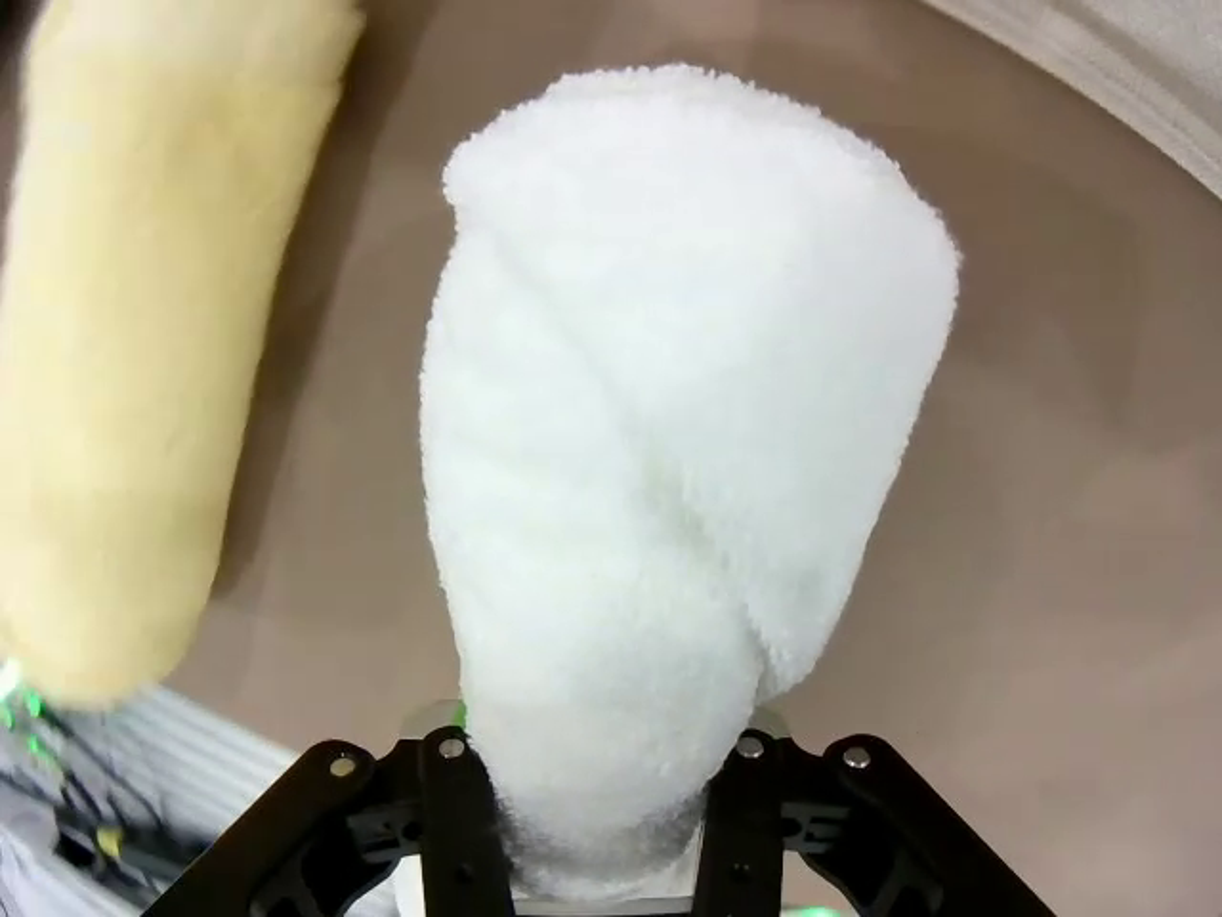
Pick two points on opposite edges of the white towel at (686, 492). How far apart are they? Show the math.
Actual size: about 6.7 cm
Edge pixels: (423, 462), (878, 515)
Apparent size = sqrt((878 - 423)^2 + (515 - 462)^2) = 458 px
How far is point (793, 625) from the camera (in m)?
0.098
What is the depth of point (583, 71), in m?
0.149
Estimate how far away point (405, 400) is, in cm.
18.7
